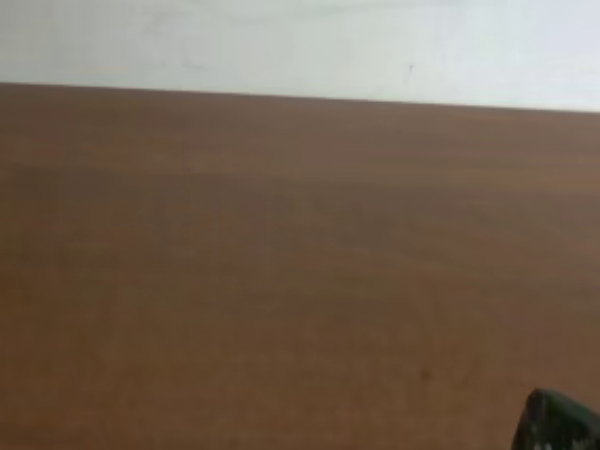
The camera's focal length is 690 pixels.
### Identify the one closer to the camera: the spot at pixel (47,117) or the spot at pixel (592,315).
The spot at pixel (592,315), I think.

### Distance of the spot at pixel (49,170) from the lens in metres?
The camera is 0.480 m from the spot at pixel (49,170).

### Distance from camera: which is greater, the spot at pixel (284,269) or the spot at pixel (313,381)?
Looks like the spot at pixel (284,269).

### Please estimate how far the spot at pixel (592,315) lies from the spot at pixel (296,290). I need it in metres.
Somewhere around 0.162 m.

### The spot at pixel (594,39) is how far from the camera in metres?
Roughly 0.613 m from the viewpoint.

### Tell me if the spot at pixel (296,290) is nearer to the camera than 0.6 m.
Yes

### how far away is the spot at pixel (594,39) from the spot at pixel (313,381)
I need it in metres.
It comes to 0.432 m.

